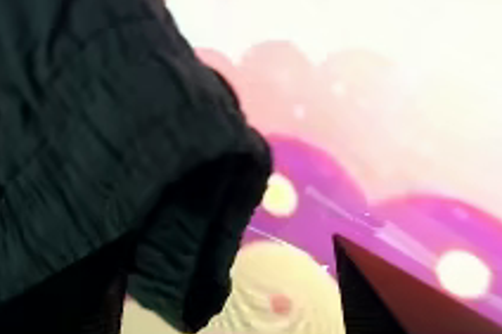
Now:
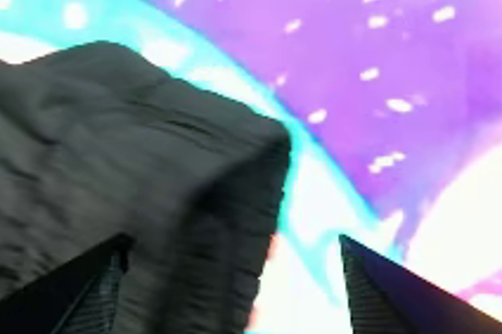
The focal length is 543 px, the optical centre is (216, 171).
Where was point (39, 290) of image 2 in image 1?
on the gripper
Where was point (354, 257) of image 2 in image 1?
on the gripper
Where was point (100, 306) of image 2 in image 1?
on the gripper
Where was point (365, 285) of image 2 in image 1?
on the gripper
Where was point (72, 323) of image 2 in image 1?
on the gripper
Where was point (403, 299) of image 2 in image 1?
on the gripper
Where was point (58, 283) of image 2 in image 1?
on the gripper
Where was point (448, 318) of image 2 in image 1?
on the gripper
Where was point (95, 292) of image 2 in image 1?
on the gripper
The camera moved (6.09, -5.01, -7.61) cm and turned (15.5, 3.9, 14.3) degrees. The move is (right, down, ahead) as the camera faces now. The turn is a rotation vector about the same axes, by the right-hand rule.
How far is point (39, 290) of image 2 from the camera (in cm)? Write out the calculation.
Same point in image 1: it moves with the camera, so can't triangulate
Depth by eye ≈ 14.5 cm
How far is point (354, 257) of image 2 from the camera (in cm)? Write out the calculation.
Same point in image 1: it moves with the camera, so can't triangulate
Depth by eye ≈ 17.7 cm
